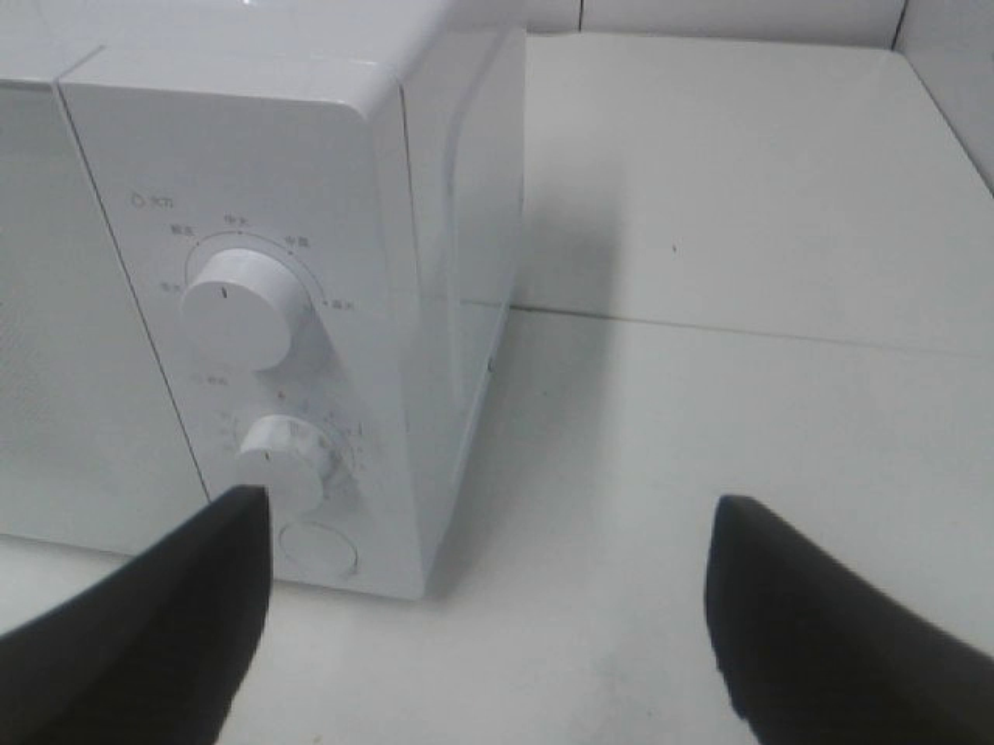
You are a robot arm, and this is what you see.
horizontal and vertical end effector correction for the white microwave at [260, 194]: Left 6.9 centimeters / up 3.0 centimeters.
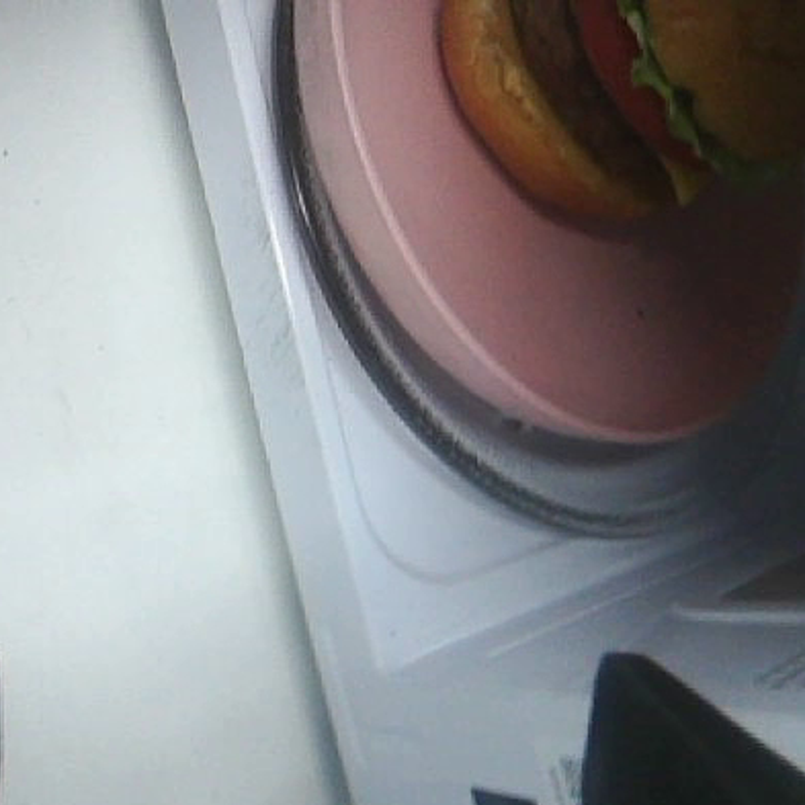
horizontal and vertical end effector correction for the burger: Right 8.3 centimeters / up 6.1 centimeters.
